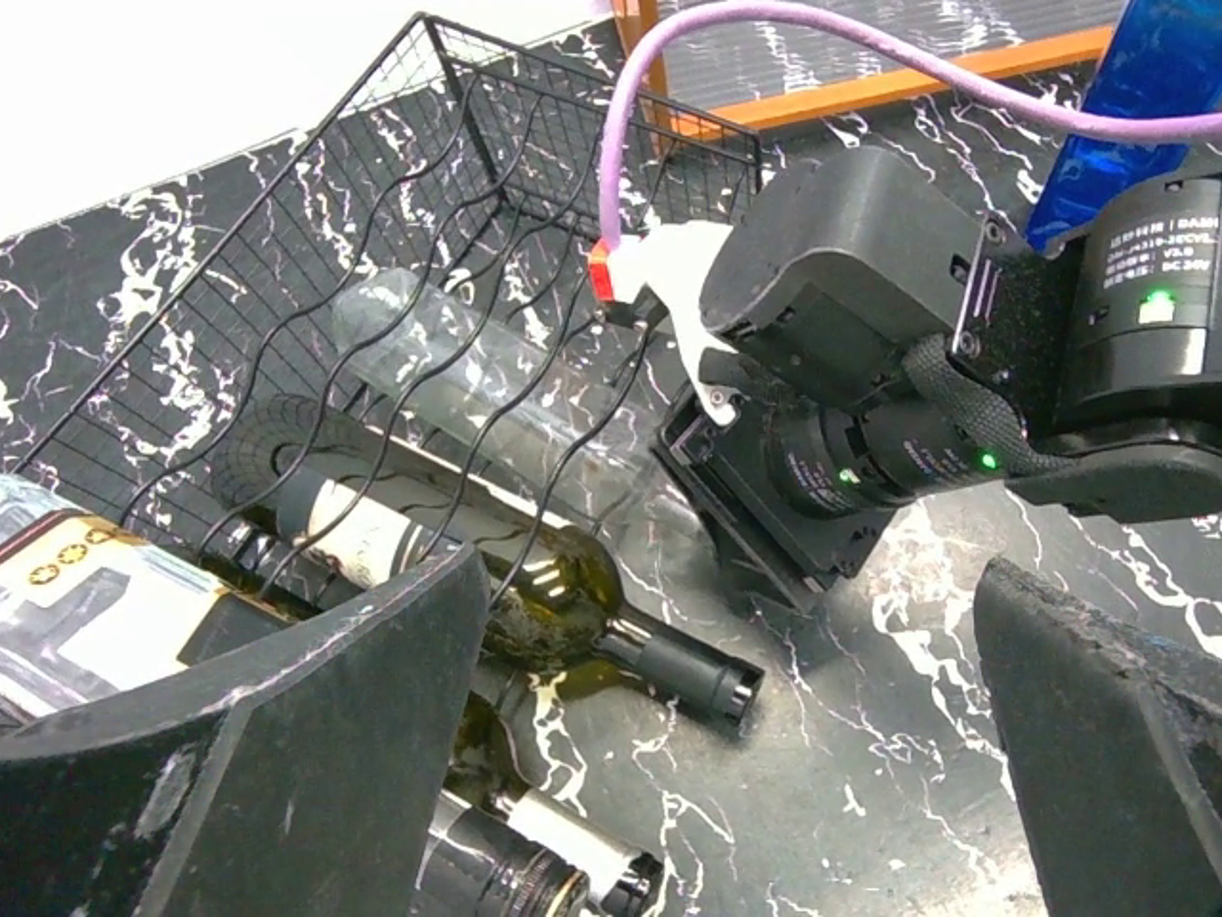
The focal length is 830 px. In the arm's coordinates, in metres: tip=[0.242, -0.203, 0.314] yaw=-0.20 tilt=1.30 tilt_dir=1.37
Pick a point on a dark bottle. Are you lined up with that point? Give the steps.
Dark bottle: pixel (491, 874)
Spot straight below the gripper: (730, 740)
Gap right in the image ≈ -0.076 m
Gap up in the image ≈ -0.057 m
Image right, in the arm's axes = (cos(yaw), sin(yaw)) = (cos(-0.20), sin(-0.20)) = (0.980, -0.199)
Image up, in the arm's axes = (-sin(yaw), cos(yaw)) = (0.199, 0.980)
Move = gap right * image right + gap up * image up = -0.076 * (0.980, -0.199) + (-0.057) * (0.199, 0.980) = (-0.086, -0.041) m
Goal = tip + move = (0.242, -0.203) + (-0.086, -0.041) = (0.156, -0.244) m
Distance to move = sqrt((-0.086)^2 + (-0.041)^2) = 0.095 m
Lined up (within 0.02 m)? 0.095 >= 0.02, so no
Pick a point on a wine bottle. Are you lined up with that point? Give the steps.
Wine bottle: pixel (564, 621)
Spot straight below the gripper: (730, 740)
Gap right in the image ≈ -0.076 m
Gap up in the image ≈ 0.045 m
Image right, in the arm's axes = (cos(yaw), sin(yaw)) = (cos(-0.20), sin(-0.20)) = (0.980, -0.199)
Image up, in the arm's axes = (-sin(yaw), cos(yaw)) = (0.199, 0.980)
Move = gap right * image right + gap up * image up = -0.076 * (0.980, -0.199) + 0.045 * (0.199, 0.980) = (-0.066, 0.059) m
Goal = tip + move = (0.242, -0.203) + (-0.066, 0.059) = (0.176, -0.144) m
Distance to move = sqrt((-0.066)^2 + 0.059^2) = 0.089 m
Lined up (within 0.02 m)? 0.089 >= 0.02, so no
